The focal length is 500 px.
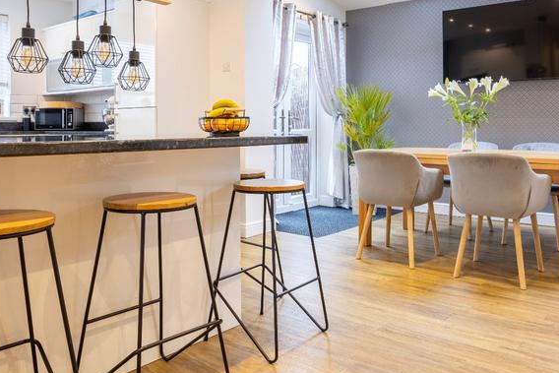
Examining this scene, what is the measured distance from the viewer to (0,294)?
179cm

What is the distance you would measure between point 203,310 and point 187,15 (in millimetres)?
2920

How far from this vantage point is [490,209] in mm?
3294

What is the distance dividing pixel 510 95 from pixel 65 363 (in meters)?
4.75

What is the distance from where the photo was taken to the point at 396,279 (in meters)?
3.39

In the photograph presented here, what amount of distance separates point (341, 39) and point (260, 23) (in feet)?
5.99

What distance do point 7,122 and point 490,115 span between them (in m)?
5.19

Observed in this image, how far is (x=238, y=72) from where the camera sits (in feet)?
14.6

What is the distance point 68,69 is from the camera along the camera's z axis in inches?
82.9

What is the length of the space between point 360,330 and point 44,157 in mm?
1668

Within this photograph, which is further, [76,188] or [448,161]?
[448,161]

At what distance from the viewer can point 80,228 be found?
1.98 metres

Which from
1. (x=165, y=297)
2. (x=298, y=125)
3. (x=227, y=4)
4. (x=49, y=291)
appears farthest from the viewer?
(x=298, y=125)

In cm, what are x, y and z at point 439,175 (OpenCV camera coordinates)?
(132, -10, 407)

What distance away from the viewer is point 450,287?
3198mm

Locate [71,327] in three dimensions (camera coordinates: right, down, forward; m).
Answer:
(-0.79, 0.52, 2.01)

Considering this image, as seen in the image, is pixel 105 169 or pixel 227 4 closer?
pixel 105 169

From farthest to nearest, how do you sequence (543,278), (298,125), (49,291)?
(298,125) → (543,278) → (49,291)

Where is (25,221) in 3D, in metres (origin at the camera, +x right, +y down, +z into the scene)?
(-0.72, 0.09, 1.48)

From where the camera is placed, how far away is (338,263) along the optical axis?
3796 millimetres

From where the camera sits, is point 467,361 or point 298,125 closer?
point 467,361

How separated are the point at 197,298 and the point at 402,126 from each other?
4097mm

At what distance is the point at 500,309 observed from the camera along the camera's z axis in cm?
282
